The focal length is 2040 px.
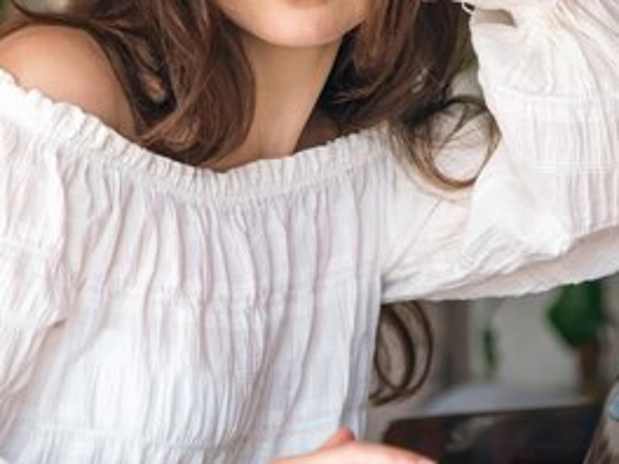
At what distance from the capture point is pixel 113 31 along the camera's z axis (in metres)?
1.79

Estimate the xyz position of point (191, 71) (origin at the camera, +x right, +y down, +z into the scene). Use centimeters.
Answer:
(-10, -14, 176)

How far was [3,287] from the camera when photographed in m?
1.54

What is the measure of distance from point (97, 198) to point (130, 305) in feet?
0.33

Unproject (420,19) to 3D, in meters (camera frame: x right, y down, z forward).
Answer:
(0.11, -0.21, 1.98)

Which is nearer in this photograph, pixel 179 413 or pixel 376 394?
pixel 179 413

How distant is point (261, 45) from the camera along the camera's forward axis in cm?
188

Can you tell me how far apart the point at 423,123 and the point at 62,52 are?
466 millimetres

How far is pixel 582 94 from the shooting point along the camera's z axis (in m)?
1.74

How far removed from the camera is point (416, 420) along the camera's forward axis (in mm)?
2117

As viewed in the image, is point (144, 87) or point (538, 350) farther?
point (538, 350)

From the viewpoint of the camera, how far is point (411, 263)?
6.58 ft

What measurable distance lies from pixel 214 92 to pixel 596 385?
3.06 m

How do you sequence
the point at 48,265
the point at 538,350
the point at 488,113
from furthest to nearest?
the point at 538,350, the point at 488,113, the point at 48,265

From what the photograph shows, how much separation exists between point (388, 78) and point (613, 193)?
31cm

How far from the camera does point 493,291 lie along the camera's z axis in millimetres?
2026

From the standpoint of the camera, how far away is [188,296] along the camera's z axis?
1.77 metres

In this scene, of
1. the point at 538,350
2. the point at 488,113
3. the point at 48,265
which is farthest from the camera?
the point at 538,350

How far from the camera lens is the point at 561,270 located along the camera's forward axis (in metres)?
1.92

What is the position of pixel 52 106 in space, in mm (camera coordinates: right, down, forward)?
(-205, -100, 1623)

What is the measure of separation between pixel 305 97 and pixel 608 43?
33 centimetres

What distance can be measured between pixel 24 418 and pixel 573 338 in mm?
2876
